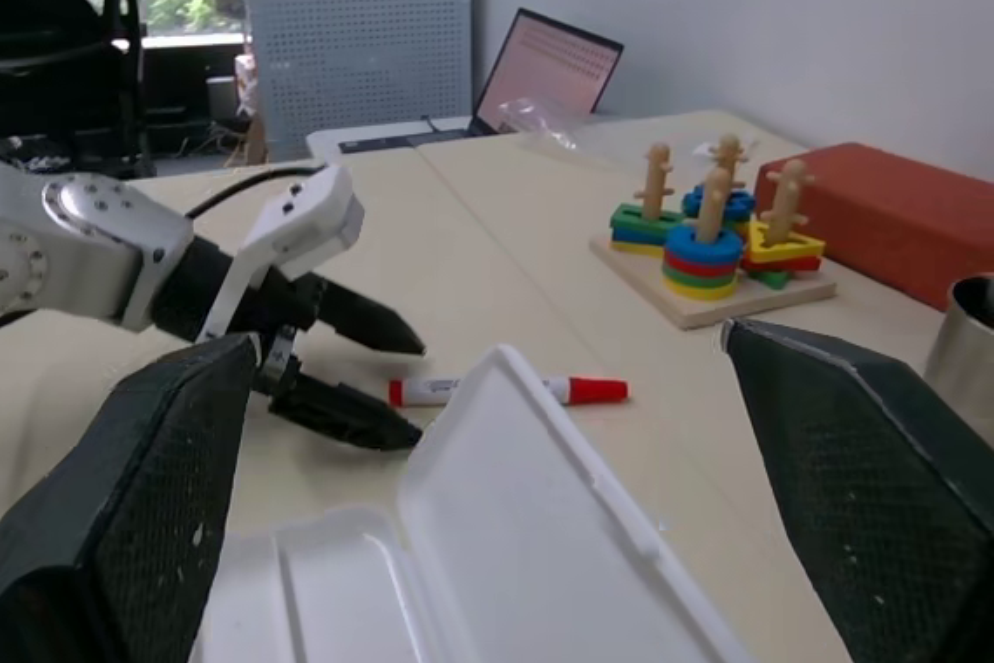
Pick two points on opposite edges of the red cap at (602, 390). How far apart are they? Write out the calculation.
True span ~ 3.4 cm
Endpoints: (571, 390), (628, 390)
Span in pixels = 628 - 571 = 57 px
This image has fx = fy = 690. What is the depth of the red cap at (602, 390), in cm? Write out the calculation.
Distance = focal length * true span / span in pixels = 690 * 3.4 / 57 = 41.2 cm
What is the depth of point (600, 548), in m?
0.211
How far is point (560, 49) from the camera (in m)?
1.121
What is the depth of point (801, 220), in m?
0.485
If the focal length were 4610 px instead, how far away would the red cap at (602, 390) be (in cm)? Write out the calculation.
Distance = focal length * true span / span in pixels = 4610 * 3.4 / 57 = 275.0 cm
